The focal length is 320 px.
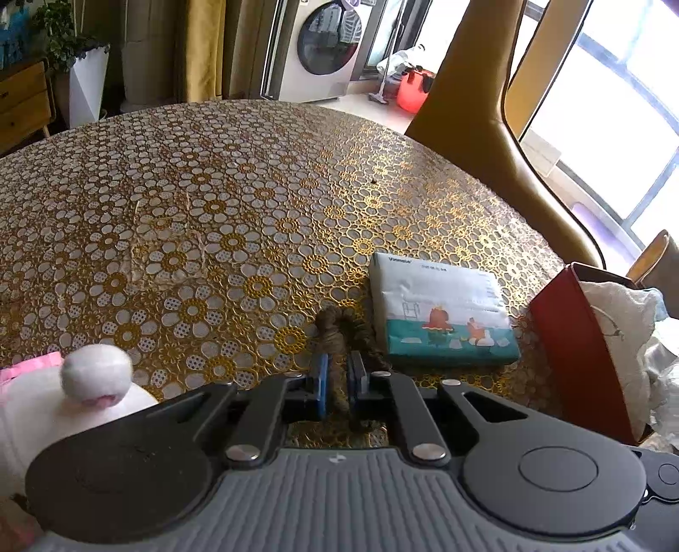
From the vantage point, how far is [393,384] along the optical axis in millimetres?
90

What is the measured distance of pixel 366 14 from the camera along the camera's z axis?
1364mm

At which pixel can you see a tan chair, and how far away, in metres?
[480, 106], 0.559 metres

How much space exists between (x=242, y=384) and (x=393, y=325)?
100 millimetres

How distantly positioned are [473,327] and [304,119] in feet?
1.135

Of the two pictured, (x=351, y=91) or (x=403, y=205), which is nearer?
(x=403, y=205)

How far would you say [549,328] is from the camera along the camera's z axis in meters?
0.247

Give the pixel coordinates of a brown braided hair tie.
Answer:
[340,325]

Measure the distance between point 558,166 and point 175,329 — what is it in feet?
8.176

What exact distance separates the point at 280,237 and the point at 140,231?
0.119 metres

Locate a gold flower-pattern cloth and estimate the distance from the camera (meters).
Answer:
[212, 191], 0.267 meters

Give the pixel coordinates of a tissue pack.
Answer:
(441, 314)

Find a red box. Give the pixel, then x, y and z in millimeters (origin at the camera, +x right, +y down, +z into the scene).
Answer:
[582, 353], at (207, 60, 205)

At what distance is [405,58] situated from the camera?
1.941m

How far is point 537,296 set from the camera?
0.270 metres

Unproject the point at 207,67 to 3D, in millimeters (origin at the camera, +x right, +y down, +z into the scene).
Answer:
(-571, -946, 1081)

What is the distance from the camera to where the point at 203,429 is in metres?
0.064

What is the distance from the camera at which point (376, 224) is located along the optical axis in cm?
29.2

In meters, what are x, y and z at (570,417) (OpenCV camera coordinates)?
(0.203, 0.117, 0.202)

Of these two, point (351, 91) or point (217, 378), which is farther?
point (351, 91)

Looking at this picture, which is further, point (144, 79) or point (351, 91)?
point (351, 91)

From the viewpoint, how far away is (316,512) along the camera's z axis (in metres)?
0.043
